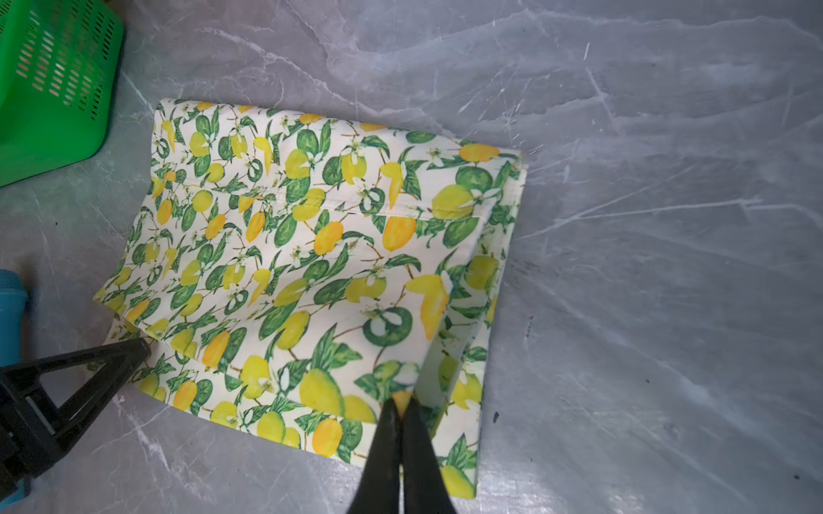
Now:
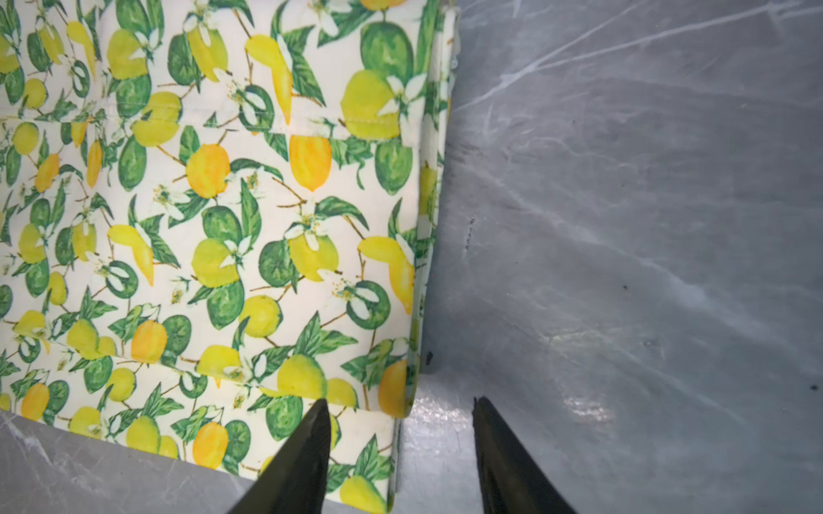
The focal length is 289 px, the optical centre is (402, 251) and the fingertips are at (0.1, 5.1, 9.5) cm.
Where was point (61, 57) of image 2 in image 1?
[243, 154]
